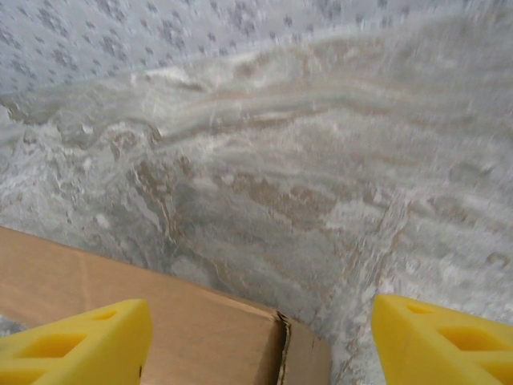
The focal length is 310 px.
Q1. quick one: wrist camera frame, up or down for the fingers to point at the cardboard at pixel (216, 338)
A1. down

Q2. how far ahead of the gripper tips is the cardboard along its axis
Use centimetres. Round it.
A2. 2 cm

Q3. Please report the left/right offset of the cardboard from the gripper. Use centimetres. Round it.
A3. left by 2 cm

